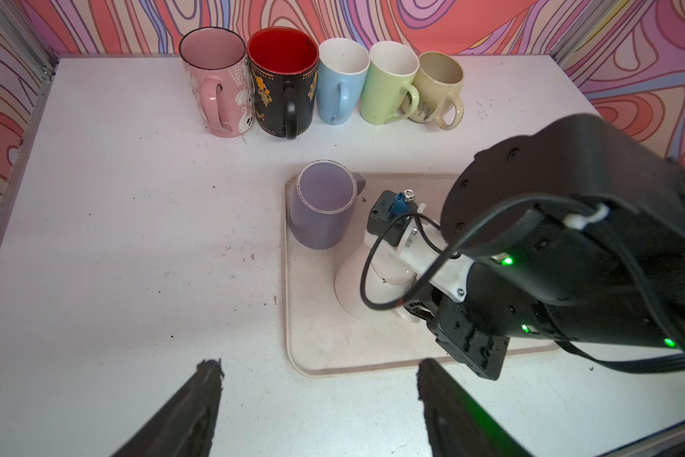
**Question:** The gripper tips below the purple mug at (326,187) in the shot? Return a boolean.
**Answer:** true

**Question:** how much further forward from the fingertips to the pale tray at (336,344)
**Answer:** 16.5 centimeters

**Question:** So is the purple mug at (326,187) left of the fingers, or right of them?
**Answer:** right

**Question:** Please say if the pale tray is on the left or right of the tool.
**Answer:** right

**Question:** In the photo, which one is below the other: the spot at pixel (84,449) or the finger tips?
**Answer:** the spot at pixel (84,449)

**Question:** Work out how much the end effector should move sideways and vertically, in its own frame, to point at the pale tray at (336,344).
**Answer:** right 2.3 centimeters, then down 17.6 centimeters

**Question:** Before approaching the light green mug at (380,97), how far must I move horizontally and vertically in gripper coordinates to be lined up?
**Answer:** right 10.7 centimeters, then up 7.5 centimeters

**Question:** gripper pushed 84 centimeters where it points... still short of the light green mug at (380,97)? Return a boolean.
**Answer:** false

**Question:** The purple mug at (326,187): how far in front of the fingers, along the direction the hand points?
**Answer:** 23.9 centimeters

